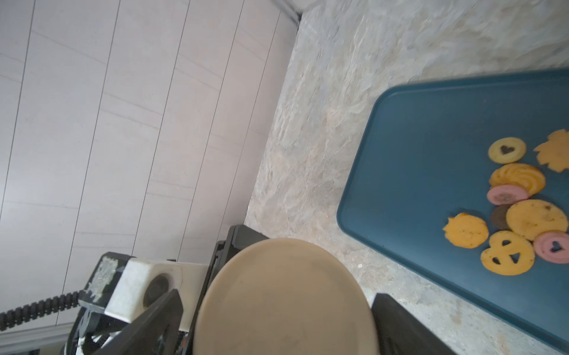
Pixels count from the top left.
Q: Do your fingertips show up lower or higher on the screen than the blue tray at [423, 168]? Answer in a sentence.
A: In the photo, the fingertips appear lower than the blue tray at [423, 168].
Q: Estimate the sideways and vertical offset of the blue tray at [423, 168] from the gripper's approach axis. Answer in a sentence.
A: It's 23.4 cm to the right and 2.7 cm down in the gripper's frame.
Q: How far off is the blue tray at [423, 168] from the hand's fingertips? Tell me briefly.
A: Roughly 33.4 cm.
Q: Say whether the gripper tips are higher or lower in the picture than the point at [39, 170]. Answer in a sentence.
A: In the picture, the gripper tips appear lower than the point at [39, 170].
